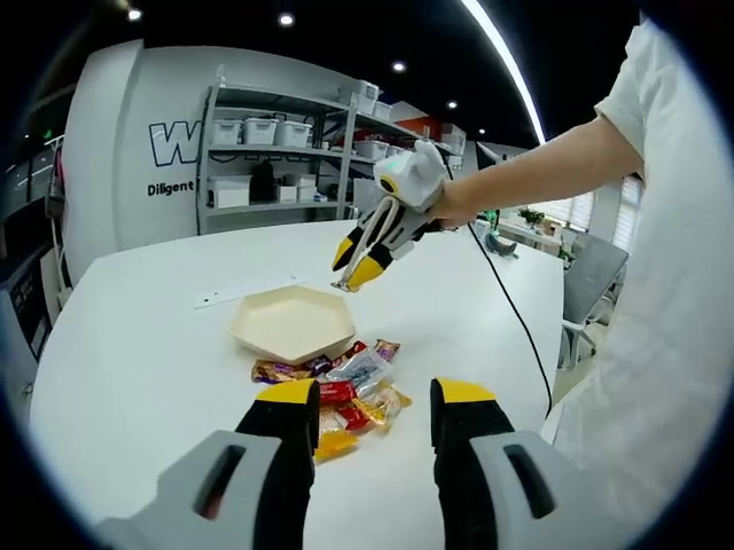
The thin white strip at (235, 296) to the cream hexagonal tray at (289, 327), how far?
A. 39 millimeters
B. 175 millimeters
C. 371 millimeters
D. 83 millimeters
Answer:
B. 175 millimeters
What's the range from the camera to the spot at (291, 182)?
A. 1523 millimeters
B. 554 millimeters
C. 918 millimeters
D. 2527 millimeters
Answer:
D. 2527 millimeters
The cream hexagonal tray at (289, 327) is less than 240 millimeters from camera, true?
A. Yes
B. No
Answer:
B. No
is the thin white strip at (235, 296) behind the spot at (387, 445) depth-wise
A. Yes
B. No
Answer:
A. Yes
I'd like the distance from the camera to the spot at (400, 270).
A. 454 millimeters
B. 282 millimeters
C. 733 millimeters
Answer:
C. 733 millimeters
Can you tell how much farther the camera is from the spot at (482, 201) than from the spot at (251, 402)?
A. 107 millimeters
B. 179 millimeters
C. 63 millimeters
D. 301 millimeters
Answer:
C. 63 millimeters
